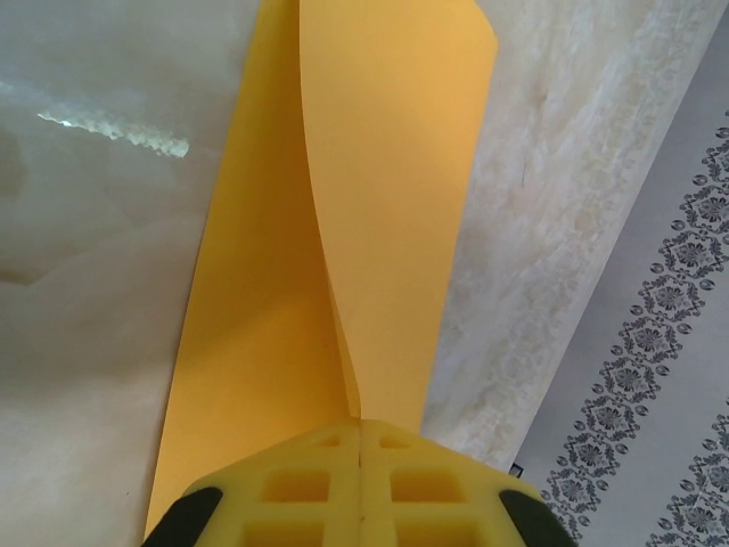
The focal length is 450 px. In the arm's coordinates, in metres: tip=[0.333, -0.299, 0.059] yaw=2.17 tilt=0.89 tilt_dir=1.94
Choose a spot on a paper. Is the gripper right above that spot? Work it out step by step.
Paper: at (317, 299)
Going straight down, the gripper lands at: (240, 351)
Gap right in the image ≈ 0.026 m
Gap up in the image ≈ 0.001 m
Image right, in the arm's axes = (cos(yaw), sin(yaw)) = (cos(2.17), sin(2.17)) = (-0.564, 0.826)
Image up, in the arm's axes = (-sin(yaw), cos(yaw)) = (-0.826, -0.564)
Move = gap right * image right + gap up * image up = 0.026 * (-0.564, 0.826) + 0.001 * (-0.826, -0.564) = (-0.015, 0.021) m
New position = tip + move = (0.333, -0.299) + (-0.015, 0.021) = (0.318, -0.278) m
Distance to move = sqrt((-0.015)^2 + 0.021^2) = 0.026 m
Lined up (within 0.02 m)? 0.026 >= 0.02, so no
